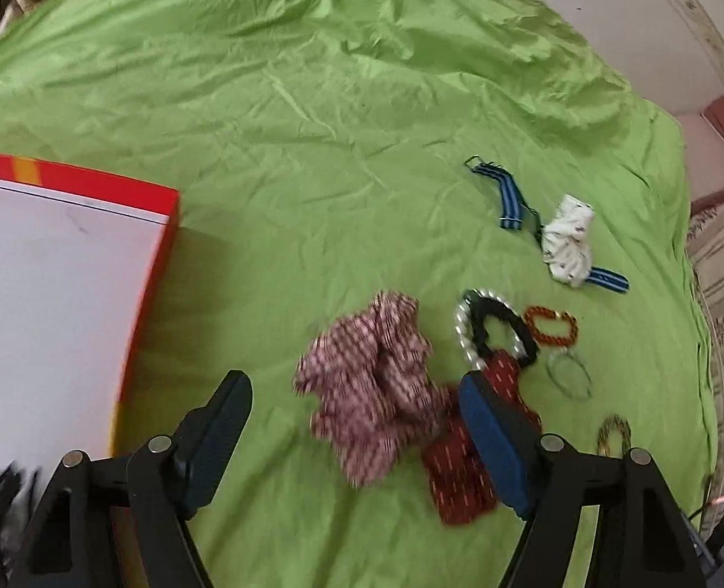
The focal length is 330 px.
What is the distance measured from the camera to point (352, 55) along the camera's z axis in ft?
1.085

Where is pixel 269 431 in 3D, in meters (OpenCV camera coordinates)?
(-0.044, 0.066, 0.145)

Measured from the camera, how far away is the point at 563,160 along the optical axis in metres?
0.394

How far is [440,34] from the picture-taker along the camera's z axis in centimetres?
31.4

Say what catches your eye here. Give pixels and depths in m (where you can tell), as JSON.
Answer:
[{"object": "dark red scrunchie", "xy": [468, 443]}, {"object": "orange bead bracelet", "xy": [551, 326]}, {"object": "white scrunchie", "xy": [568, 241], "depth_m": 0.263}, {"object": "red box", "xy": [33, 276]}, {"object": "pink checked scrunchie", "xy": [371, 384], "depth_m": 0.140}, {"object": "green sheet", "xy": [304, 140], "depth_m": 0.237}]

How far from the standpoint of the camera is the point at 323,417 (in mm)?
139

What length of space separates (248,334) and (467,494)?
13.9 cm

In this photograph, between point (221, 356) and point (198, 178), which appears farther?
point (198, 178)

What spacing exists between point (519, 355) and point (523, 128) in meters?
0.326

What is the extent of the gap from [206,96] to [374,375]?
0.843 feet

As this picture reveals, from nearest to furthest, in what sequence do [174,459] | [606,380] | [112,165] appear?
[174,459]
[112,165]
[606,380]

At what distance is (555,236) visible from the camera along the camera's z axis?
0.266m

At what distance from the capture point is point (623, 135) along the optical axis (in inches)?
14.76

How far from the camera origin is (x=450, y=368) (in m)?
0.196

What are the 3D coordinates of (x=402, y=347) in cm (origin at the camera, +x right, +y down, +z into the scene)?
(1.9, 2.5, 15.5)

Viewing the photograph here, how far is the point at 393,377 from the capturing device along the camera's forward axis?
5.90 inches

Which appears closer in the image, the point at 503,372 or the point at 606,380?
the point at 503,372

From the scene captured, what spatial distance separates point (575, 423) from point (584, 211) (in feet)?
0.613
